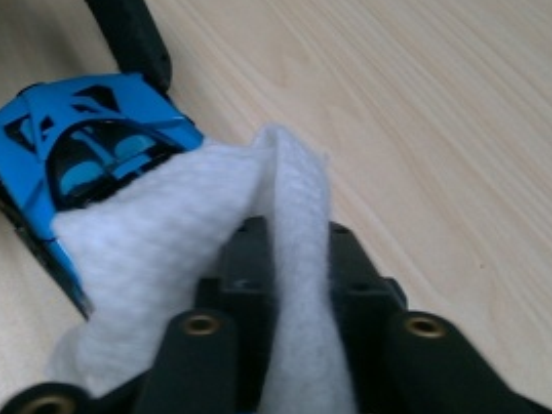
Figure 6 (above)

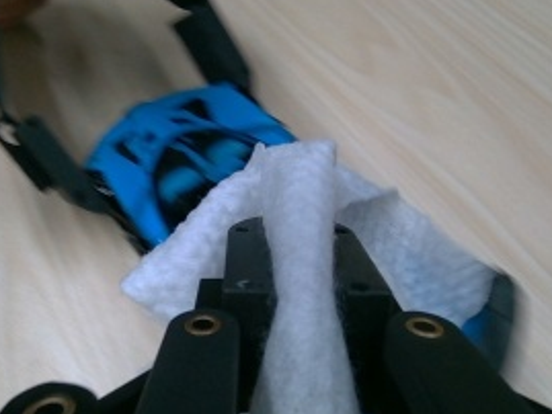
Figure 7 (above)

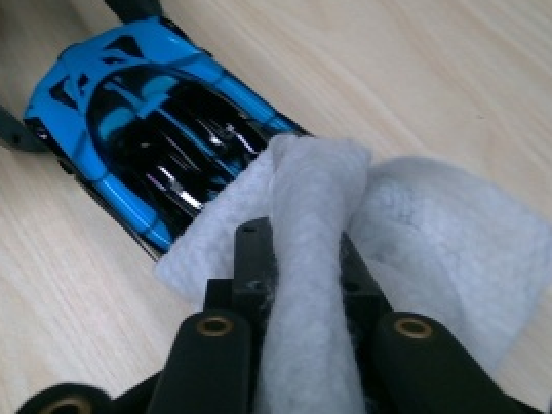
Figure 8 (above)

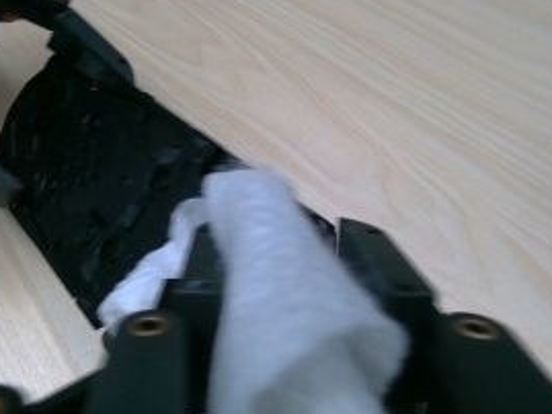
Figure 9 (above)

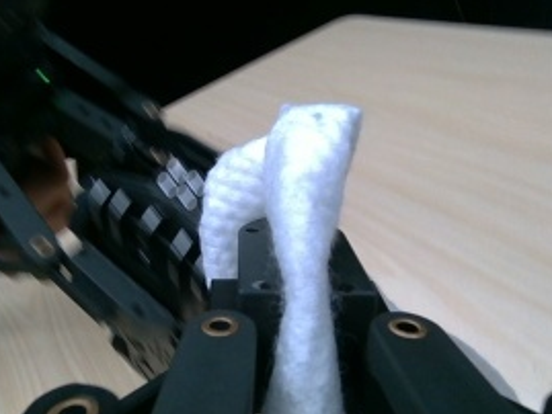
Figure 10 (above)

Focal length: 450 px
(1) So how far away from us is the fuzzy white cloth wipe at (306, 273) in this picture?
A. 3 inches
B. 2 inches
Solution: A
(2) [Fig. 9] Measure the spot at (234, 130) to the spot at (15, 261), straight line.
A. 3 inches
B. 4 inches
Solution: B
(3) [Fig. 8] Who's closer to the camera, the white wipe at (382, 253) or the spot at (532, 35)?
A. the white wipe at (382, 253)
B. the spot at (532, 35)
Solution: A
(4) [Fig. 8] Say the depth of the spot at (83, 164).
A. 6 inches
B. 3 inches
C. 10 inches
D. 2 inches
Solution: A
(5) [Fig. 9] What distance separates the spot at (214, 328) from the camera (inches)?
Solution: 3 inches
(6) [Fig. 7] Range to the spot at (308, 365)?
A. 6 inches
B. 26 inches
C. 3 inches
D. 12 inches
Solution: C
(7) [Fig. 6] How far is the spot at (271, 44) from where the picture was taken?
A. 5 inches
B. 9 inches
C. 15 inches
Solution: B
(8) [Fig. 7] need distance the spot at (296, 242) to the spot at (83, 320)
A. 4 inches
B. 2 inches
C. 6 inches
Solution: A
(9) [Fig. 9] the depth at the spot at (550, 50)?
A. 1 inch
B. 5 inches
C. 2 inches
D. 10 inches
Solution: D
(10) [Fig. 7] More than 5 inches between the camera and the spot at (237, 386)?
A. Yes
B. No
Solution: B
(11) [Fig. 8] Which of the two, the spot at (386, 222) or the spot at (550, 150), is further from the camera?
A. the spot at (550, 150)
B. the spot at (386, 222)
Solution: A
